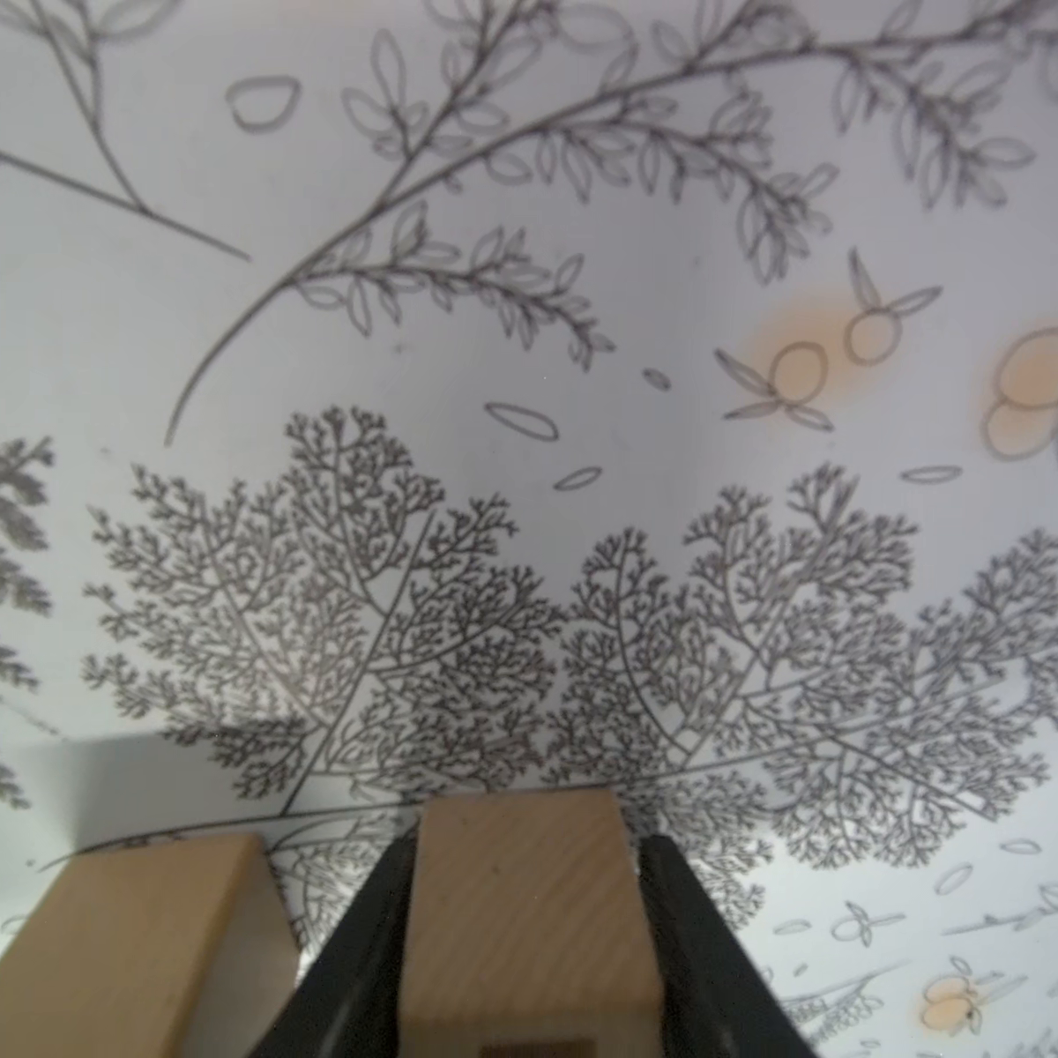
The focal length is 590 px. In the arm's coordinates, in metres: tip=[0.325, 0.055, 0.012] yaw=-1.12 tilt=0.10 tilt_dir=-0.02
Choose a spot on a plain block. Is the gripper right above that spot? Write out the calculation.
Plain block: at (142, 943)
Where the gripper would land: (525, 864)
Offset right in the picture ≈ -0.051 m
Offset up in the picture ≈ 0.008 m (as if seen from straight overhead; perspective puts the point's pixel below the landing spot)
Picture right, in the arm's axes = (cos(yaw), sin(yaw)) = (cos(-1.12), sin(-1.12)) = (0.436, -0.900)
Picture up, in the arm's axes = (-sin(yaw), cos(yaw)) = (0.900, 0.436)
Move = offset right × picture right + offset up × picture up = -0.051 × (0.436, -0.900) + 0.008 × (0.900, 0.436) = (-0.015, 0.049) m
Target = tip + move = (0.325, 0.055) + (-0.015, 0.049) = (0.310, 0.104) m
Distance to move = √((-0.015)² + 0.049²) = 0.051 m
Lined up (within 0.02 m)? 0.051 ≥ 0.02, so no
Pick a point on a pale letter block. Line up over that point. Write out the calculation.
Pale letter block: at (520, 905)
Where the gripper would land: (525, 864)
Offset right in the picture ≈ -0.001 m
Offset up in the picture ≈ 0.012 m (as if seen from straight overhead; perspective puts the point's pixel below the landing spot)
Picture right, in the arm's axes = (cos(yaw), sin(yaw)) = (cos(-1.12), sin(-1.12)) = (0.436, -0.900)
Picture up, in the arm's axes = (-sin(yaw), cos(yaw)) = (0.900, 0.436)
Move = offset right × picture right + offset up × picture up = -0.001 × (0.436, -0.900) + 0.012 × (0.900, 0.436) = (0.010, 0.006) m
Target = tip + move = (0.325, 0.055) + (0.010, 0.006) = (0.335, 0.061) m
Distance to move = √(0.010² + 0.006²) = 0.012 m
Lined up already (within 0.02 m)? 0.012 < 0.02, so yes
